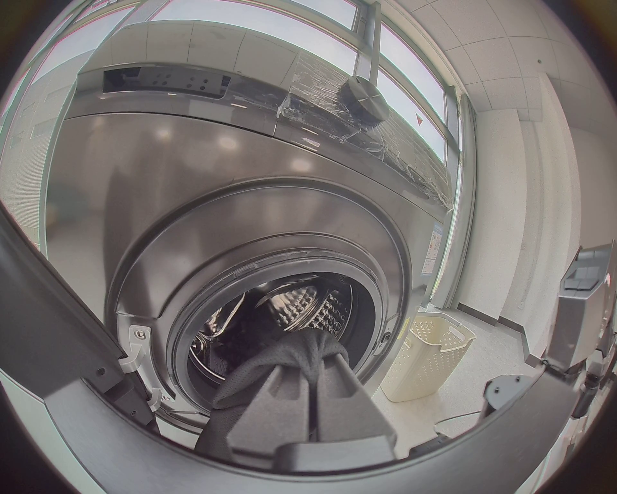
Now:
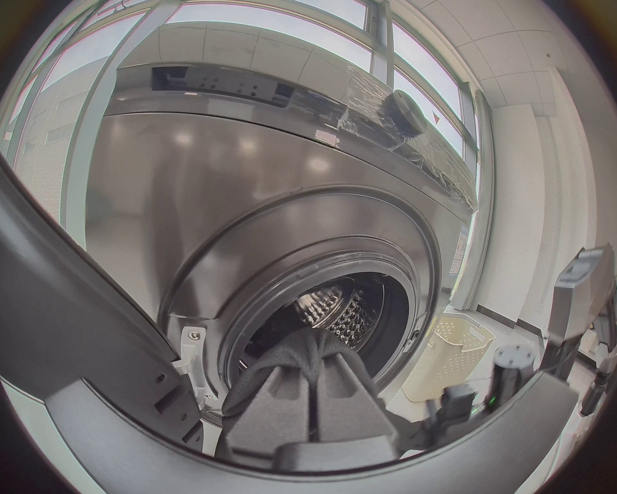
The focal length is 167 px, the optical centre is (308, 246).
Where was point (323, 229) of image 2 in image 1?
[263, 225]
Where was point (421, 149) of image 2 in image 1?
[382, 139]
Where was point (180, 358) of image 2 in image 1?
[127, 356]
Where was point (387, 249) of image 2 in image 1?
[344, 247]
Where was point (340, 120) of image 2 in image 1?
[280, 107]
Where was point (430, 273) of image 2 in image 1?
[399, 272]
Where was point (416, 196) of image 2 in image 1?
[377, 190]
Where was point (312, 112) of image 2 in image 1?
[251, 101]
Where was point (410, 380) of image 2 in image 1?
[389, 380]
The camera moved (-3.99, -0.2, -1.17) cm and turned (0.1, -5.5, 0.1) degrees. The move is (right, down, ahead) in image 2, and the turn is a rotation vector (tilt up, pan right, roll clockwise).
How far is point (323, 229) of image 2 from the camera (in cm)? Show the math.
In image 1: (263, 225)
Lens distortion: small
Without the rotation = (263, 225) rotated by (-0.1, 5.5, -0.1) degrees = (280, 226)
Parallax in x = 280 − 323 = -43 px
Pixels from centre = 280 − 308 = -28 px
Depth = (focal length × move right − pixels from centre × move ahead) / parallax = (167 × (-3.99) − (-28) × (-1.17)) / (-43) = (-666.33 − 32.76) / (-43) = -699.09 / (-43) = 16.3 cm
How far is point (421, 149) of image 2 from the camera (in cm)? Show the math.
In image 1: (382, 139)
Lens distortion: too large to triangulate
Estimated depth ≈ 16.2 cm
